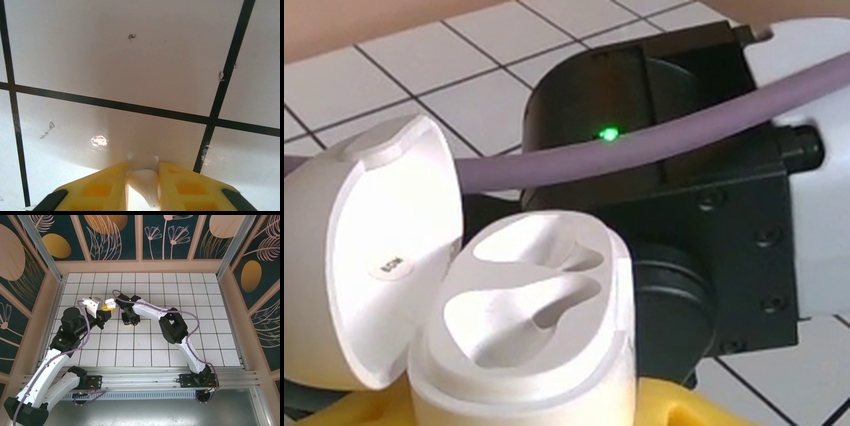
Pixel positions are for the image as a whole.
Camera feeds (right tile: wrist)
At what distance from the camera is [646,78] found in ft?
0.652

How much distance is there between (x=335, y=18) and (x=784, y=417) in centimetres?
49.4

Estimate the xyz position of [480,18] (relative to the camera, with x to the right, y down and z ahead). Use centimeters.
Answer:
(-8.9, -19.9, 77.2)

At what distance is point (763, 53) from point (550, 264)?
12.1 cm

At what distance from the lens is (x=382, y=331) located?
80mm

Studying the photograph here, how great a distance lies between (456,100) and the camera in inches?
25.97

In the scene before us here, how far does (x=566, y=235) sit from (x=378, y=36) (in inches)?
26.76

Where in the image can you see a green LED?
(611, 136)

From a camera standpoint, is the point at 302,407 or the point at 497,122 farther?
the point at 497,122

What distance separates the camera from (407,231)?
0.089 metres

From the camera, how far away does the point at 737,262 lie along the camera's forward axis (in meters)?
0.178

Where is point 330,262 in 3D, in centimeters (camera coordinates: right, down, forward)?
(-2.2, 0.4, 7.0)

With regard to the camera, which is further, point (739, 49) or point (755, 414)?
point (755, 414)

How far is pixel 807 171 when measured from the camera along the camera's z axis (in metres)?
0.170

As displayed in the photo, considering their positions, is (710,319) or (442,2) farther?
(442,2)

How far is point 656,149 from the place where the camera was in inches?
6.60

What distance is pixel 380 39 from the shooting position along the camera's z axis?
71.2cm

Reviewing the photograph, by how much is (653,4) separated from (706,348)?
2.406 feet
